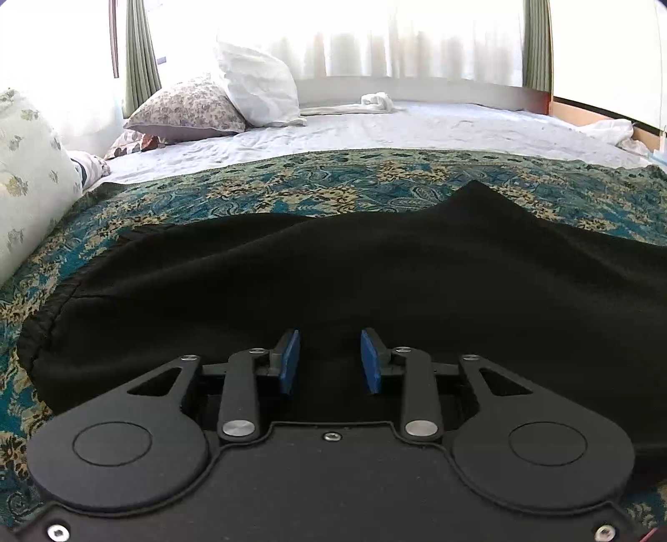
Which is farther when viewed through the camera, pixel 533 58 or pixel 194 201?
pixel 533 58

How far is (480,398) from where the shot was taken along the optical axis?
0.221ft

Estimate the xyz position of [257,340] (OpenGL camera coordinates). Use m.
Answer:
(-0.037, -0.039, -0.149)

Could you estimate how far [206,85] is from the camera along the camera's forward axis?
85.7 centimetres

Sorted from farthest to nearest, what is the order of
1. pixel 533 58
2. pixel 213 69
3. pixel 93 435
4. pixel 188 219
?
1. pixel 533 58
2. pixel 213 69
3. pixel 188 219
4. pixel 93 435

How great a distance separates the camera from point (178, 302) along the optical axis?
6.20 inches

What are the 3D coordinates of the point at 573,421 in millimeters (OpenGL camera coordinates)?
(57, -37, -49)

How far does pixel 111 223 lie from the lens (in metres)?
0.332

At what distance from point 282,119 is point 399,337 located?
2.888 feet

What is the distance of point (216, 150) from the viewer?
66.2 cm

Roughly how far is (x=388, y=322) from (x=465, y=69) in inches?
67.40

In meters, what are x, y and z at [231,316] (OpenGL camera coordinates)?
(-0.053, -0.028, -0.158)

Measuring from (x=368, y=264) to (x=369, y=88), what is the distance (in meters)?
1.493

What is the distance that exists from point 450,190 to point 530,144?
47.9cm

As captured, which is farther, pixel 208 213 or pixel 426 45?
pixel 426 45

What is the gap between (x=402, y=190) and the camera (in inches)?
13.37

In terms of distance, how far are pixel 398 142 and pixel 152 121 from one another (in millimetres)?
779

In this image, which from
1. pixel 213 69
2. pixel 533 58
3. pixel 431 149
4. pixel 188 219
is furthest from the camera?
pixel 533 58

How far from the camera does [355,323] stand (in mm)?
157

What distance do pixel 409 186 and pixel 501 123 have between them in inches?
30.94

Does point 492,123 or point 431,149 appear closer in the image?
point 431,149

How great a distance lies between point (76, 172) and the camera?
0.441 meters

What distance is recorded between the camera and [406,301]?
166 mm
